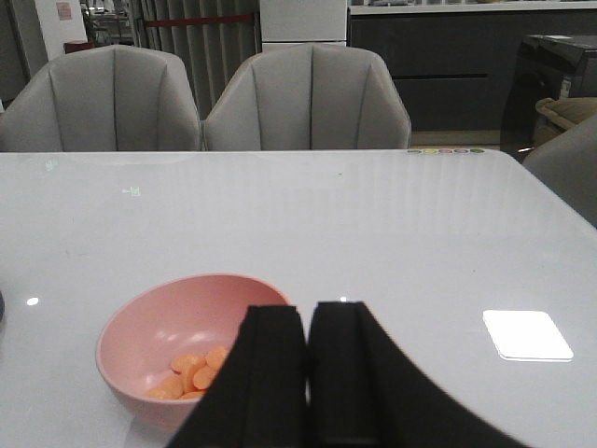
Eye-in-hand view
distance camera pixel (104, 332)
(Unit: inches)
12.5 in
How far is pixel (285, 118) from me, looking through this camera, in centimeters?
116.4 cm
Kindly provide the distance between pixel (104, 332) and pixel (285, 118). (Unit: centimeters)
91.2 cm
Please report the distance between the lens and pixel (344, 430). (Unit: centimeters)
7.5 cm
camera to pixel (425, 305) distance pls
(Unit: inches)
17.0 in
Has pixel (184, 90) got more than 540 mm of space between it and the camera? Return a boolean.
true
